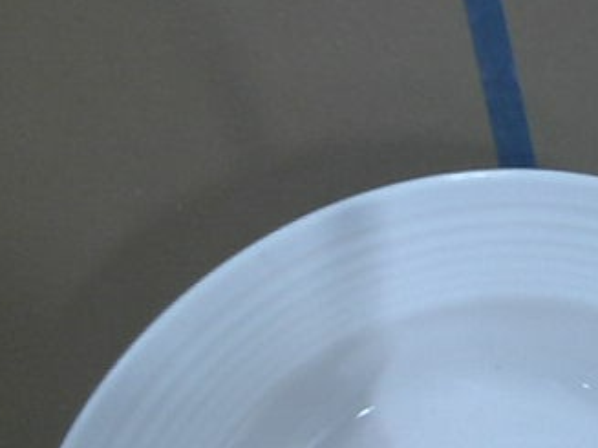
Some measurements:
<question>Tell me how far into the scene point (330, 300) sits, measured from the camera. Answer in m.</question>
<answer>0.183 meters</answer>
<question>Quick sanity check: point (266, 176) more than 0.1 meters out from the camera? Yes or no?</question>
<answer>yes</answer>
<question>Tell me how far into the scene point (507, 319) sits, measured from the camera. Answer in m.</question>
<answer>0.189 meters</answer>
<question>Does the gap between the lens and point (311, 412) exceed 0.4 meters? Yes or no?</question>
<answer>no</answer>
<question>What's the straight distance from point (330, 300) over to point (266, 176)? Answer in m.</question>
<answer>0.040 meters</answer>
